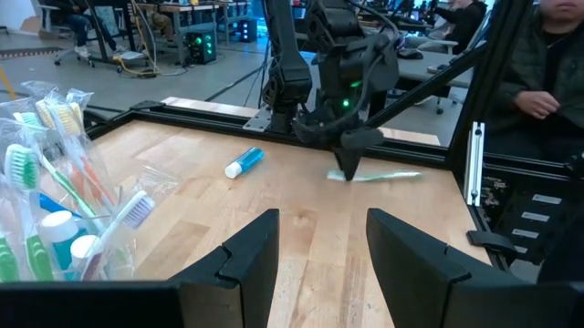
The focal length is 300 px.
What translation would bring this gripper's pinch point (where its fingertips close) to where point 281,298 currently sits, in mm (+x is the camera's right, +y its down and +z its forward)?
(-24, 125, 213)

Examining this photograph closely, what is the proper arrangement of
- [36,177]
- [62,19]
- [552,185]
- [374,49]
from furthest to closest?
[62,19], [552,185], [374,49], [36,177]

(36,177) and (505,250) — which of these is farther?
(505,250)

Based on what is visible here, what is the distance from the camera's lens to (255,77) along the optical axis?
4.121 metres

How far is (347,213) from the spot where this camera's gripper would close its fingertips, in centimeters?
35.7

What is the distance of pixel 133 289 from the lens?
0.036 meters

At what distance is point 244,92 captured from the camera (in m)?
3.580

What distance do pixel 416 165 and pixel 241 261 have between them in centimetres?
60.0

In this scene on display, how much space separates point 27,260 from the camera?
0.738ft

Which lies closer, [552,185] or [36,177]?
[36,177]

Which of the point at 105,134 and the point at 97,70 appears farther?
the point at 97,70

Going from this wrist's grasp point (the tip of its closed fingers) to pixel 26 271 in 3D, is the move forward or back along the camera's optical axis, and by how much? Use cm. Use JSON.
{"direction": "forward", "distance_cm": 12.3}

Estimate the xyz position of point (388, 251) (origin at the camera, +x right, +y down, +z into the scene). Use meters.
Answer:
(0.028, 0.025, 0.087)

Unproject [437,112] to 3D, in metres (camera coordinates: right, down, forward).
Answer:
(1.607, -0.611, 3.300)

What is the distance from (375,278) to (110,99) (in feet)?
11.343

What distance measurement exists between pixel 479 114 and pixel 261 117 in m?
0.450

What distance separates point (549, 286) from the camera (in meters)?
0.038

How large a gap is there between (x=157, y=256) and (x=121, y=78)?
406.5 cm

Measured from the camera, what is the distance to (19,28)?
181.86 inches

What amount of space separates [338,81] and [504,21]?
274 mm

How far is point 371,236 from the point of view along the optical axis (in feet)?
0.328

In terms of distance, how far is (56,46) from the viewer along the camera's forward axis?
4.372 metres

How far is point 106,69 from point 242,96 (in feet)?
6.863

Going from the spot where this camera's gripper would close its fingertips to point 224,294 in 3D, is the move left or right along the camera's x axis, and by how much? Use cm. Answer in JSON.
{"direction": "left", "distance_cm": 2.2}

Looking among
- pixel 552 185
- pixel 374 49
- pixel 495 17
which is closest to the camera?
pixel 374 49

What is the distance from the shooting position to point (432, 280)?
6.4 cm

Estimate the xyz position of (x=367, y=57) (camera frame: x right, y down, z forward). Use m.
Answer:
(0.099, -0.149, 0.401)
